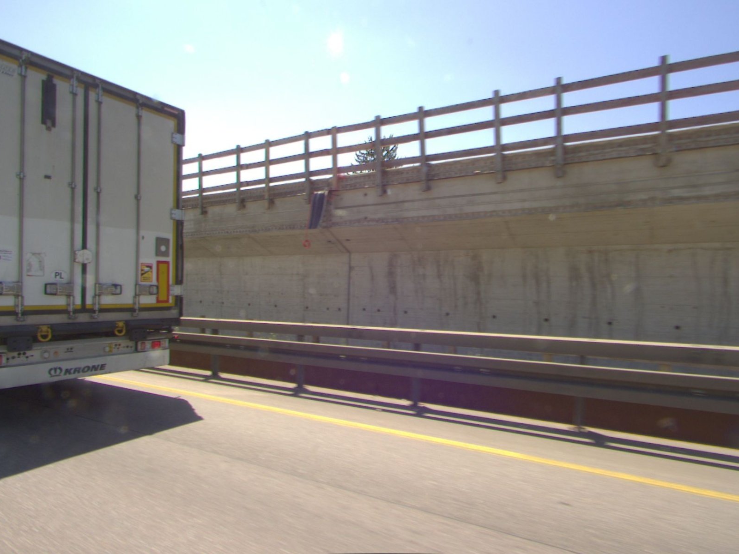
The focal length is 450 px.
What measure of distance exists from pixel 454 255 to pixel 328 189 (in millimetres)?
3404

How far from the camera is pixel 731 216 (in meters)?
7.19

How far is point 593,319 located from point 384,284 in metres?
4.87

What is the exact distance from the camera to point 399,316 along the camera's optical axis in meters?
11.3

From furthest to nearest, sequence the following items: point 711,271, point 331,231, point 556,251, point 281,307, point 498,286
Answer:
point 281,307
point 331,231
point 498,286
point 556,251
point 711,271

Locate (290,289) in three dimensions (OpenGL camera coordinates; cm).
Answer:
(-230, -36, -1322)

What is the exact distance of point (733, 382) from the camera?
776 centimetres

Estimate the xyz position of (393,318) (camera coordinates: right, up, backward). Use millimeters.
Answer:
(597, -1013, -11391)

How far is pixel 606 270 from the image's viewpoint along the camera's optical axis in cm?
880

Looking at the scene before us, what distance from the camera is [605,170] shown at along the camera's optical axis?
7879 mm

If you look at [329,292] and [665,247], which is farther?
[329,292]

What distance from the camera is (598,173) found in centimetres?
792

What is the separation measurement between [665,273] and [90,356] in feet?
30.4

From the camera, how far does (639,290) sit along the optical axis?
8508 mm

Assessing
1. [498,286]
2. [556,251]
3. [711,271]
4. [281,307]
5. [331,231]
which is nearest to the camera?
[711,271]

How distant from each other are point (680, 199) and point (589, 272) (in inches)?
83.5

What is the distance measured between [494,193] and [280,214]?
5677 millimetres

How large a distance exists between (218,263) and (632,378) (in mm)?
12034

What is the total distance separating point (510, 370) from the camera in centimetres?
980

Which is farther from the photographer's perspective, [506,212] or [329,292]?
[329,292]

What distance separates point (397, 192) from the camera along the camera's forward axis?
1008 centimetres

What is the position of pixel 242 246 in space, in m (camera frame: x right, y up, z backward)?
(-3.75, 0.87, -13.58)
